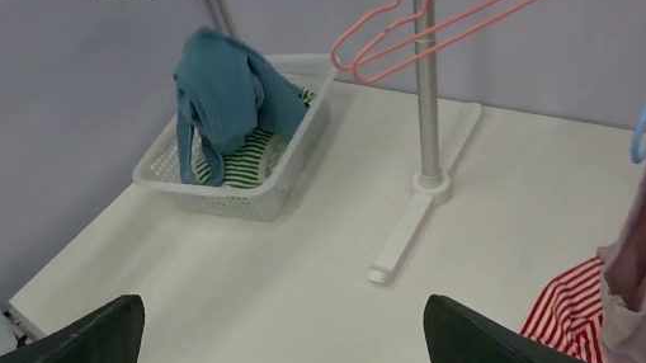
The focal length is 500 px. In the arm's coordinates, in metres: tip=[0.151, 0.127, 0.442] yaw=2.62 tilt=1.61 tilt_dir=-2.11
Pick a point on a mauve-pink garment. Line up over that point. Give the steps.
Mauve-pink garment: pixel (645, 279)
Spot straight below the gripper: below the image
Error right in the image: about 0.214 m
Error up in the image: about 0.144 m
Image right, in the arm's axes = (cos(yaw), sin(yaw)) = (cos(2.62), sin(2.62)) = (-0.867, 0.498)
Image up, in the arm's axes = (-sin(yaw), cos(yaw)) = (-0.498, -0.867)
Move = error right * image right + error up * image up = 0.214 * (-0.867, 0.498) + 0.144 * (-0.498, -0.867) = (-0.257, -0.018) m
Target = tip + move = (0.151, 0.127) + (-0.257, -0.018) = (-0.106, 0.109) m
Length of the move = sqrt((-0.257)^2 + (-0.018)^2) = 0.258 m
Lined up to begin with (within 0.02 m)? 0.258 >= 0.02, so no
